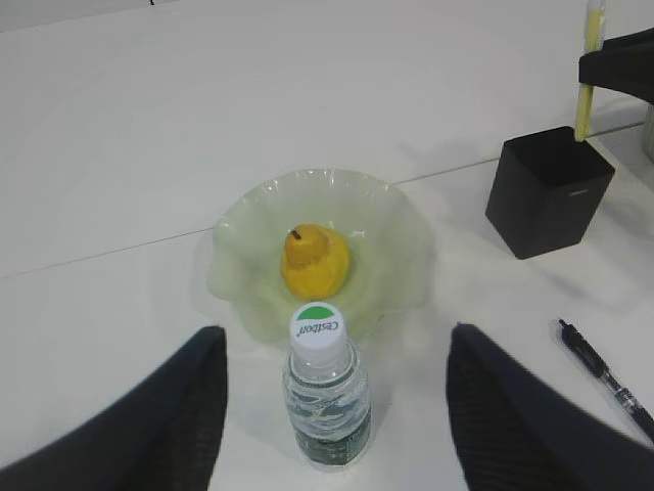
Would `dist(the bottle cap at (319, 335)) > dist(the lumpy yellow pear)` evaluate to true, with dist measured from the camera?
no
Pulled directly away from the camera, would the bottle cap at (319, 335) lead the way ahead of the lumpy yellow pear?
no
